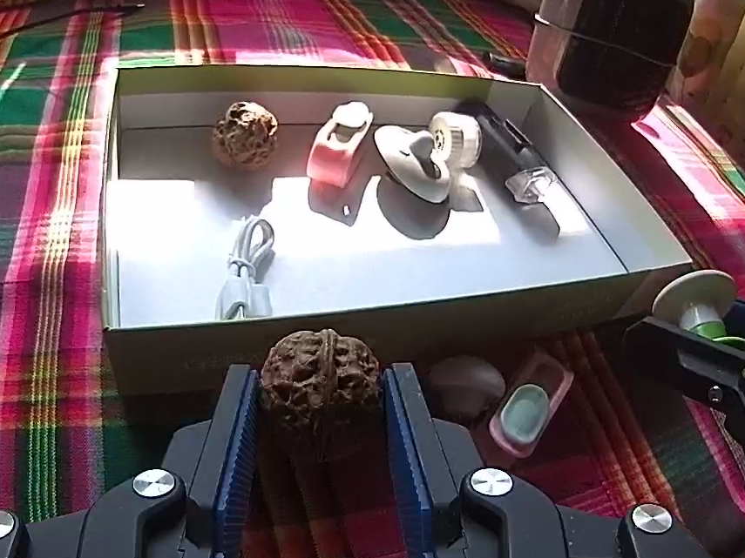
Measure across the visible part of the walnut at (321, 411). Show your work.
True size ~ 2.9 cm
Endpoints: (315, 331), (326, 460)
Size in the image = sqrt((326 - 315)**2 + (460 - 331)**2) = 129 px
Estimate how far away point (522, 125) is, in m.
0.31
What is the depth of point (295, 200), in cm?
23.2
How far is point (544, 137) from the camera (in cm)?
29.7
